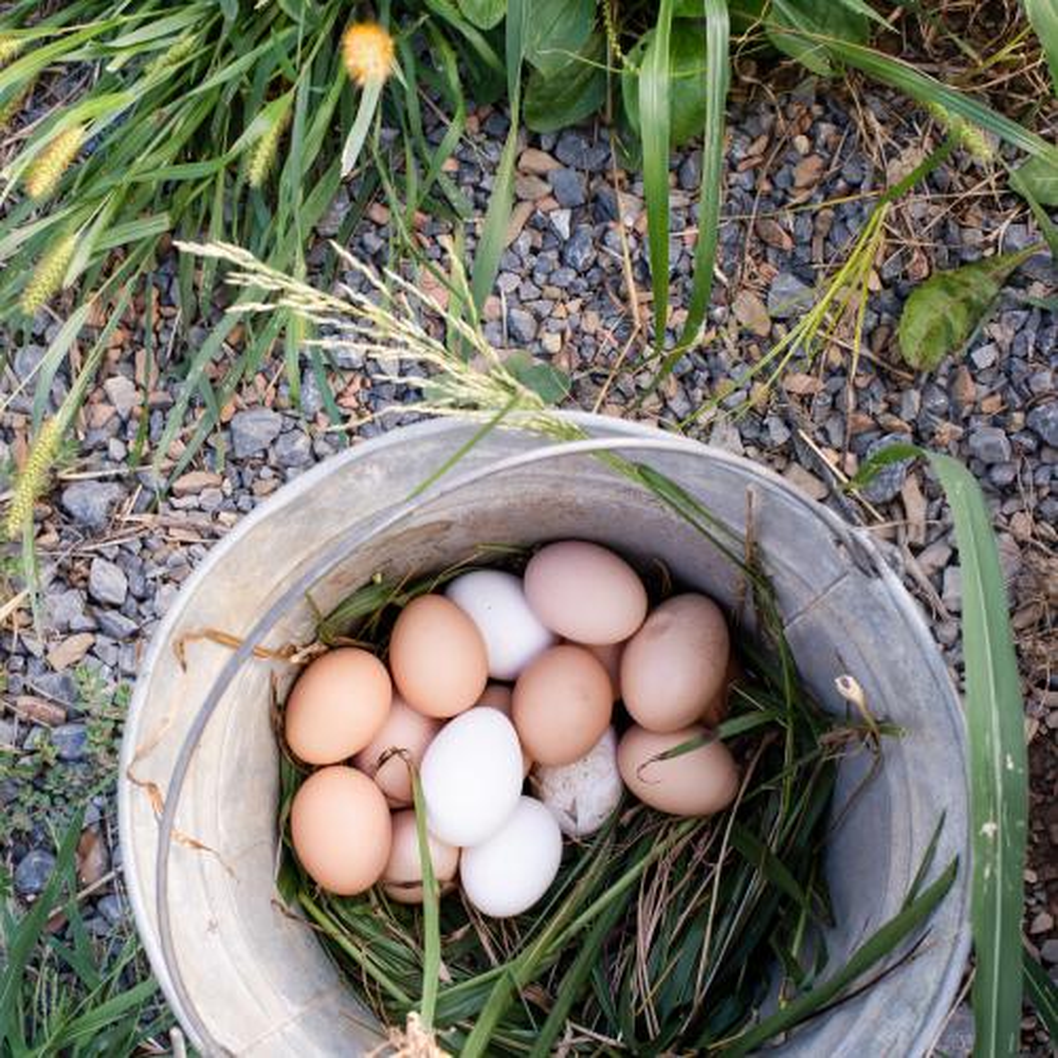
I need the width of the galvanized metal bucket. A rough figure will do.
~312 millimetres
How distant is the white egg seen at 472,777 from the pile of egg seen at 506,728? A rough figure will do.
~27 millimetres
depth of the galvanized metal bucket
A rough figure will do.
~923 millimetres
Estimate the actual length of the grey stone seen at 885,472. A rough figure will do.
~29 millimetres
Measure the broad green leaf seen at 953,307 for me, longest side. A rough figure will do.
~71 millimetres
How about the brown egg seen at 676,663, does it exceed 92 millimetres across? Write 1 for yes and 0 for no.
0
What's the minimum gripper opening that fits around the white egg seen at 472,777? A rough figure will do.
~41 millimetres
